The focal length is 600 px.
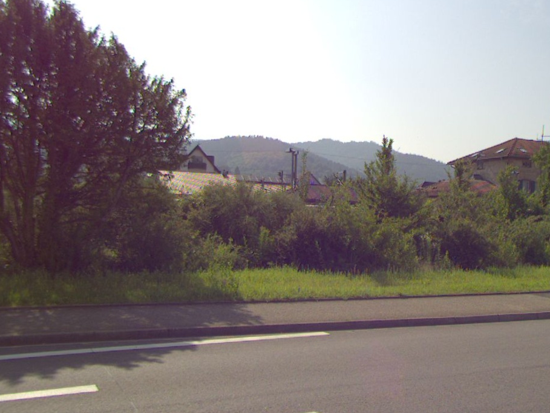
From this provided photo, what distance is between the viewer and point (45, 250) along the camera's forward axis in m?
12.9

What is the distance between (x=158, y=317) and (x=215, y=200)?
9.50m

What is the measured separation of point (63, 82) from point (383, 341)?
8175mm

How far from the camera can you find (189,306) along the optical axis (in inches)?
403

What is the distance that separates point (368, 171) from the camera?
21303 millimetres

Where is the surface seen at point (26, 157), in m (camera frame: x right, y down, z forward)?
(-5.21, -0.98, 13.36)

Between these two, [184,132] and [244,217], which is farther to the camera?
[244,217]

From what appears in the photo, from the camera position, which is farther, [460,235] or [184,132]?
[460,235]

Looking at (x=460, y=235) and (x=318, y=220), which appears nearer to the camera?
(x=318, y=220)

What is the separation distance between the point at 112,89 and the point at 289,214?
5.89 metres

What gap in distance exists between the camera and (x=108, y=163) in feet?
45.7

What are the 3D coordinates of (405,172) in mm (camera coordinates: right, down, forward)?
(4497, -1136, 20149)

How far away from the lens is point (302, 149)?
22.7m

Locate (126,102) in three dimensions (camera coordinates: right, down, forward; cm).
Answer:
(-310, -210, 1324)

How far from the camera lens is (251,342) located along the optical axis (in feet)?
26.7

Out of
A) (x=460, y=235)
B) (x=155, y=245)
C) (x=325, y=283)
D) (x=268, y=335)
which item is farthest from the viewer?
(x=460, y=235)

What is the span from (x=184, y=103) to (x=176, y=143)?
1134 millimetres

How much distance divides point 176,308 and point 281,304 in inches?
72.5

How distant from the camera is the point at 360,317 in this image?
32.2ft

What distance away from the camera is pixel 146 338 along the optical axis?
8.41 metres

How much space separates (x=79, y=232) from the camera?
13257 mm

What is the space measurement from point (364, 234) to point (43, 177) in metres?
7.87

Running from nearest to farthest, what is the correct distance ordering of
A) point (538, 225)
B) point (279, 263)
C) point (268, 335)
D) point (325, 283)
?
point (268, 335) → point (325, 283) → point (279, 263) → point (538, 225)
